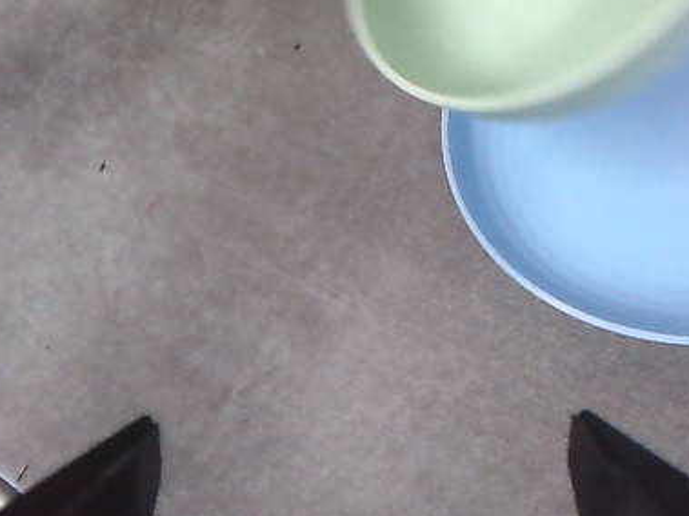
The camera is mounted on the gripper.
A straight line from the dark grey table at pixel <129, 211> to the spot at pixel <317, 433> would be 16 cm long.
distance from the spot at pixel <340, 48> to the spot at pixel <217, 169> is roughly 9 cm
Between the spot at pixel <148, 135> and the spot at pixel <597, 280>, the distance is 24 cm.
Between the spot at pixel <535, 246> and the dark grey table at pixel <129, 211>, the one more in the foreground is the spot at pixel <535, 246>.
